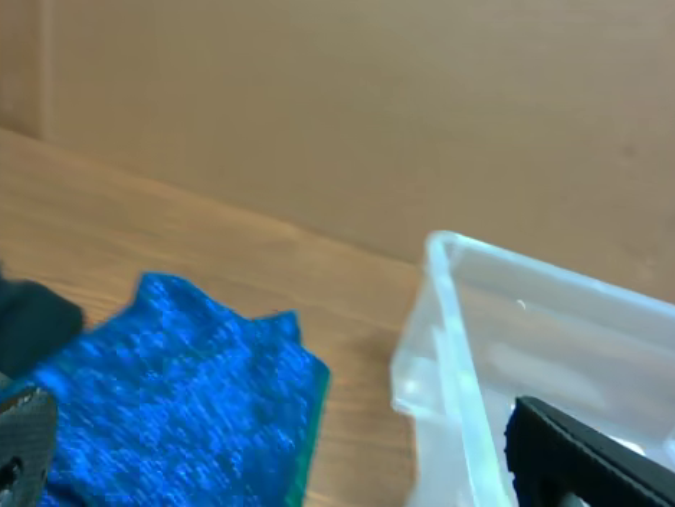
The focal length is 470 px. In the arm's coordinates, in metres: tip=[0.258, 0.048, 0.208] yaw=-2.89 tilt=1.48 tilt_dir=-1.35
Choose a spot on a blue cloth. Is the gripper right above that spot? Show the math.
Blue cloth: pixel (177, 392)
Where the gripper would land: below the picture
Offset right in the picture ≈ -0.020 m
Offset up in the picture ≈ 0.138 m
Picture right, in the arm's axes = (cos(yaw), sin(yaw)) = (cos(-2.89), sin(-2.89)) = (-0.969, -0.249)
Picture up, in the arm's axes = (-sin(yaw), cos(yaw)) = (0.249, -0.969)
Move = offset right * picture right + offset up * picture up = -0.020 * (-0.969, -0.249) + 0.138 * (0.249, -0.969) = (0.054, -0.129) m
Goal = tip + move = (0.258, 0.048) + (0.054, -0.129) = (0.312, -0.081) m
Distance to move = sqrt(0.054^2 + (-0.129)^2) = 0.140 m
Lined up (within 0.02 m)? 0.140 >= 0.02, so no
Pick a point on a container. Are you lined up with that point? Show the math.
Container: pixel (449, 347)
Where the gripper would land: below the picture
Offset right in the picture ≈ 0.129 m
Offset up in the picture ≈ 0.142 m
Picture right, in the arm's axes = (cos(yaw), sin(yaw)) = (cos(-2.89), sin(-2.89)) = (-0.969, -0.249)
Picture up, in the arm's axes = (-sin(yaw), cos(yaw)) = (0.249, -0.969)
Move = offset right * picture right + offset up * picture up = 0.129 * (-0.969, -0.249) + 0.142 * (0.249, -0.969) = (-0.090, -0.170) m
Goal = tip + move = (0.258, 0.048) + (-0.090, -0.170) = (0.168, -0.122) m
Distance to move = sqrt((-0.090)^2 + (-0.170)^2) = 0.192 m
Lined up (within 0.02 m)? 0.192 >= 0.02, so no
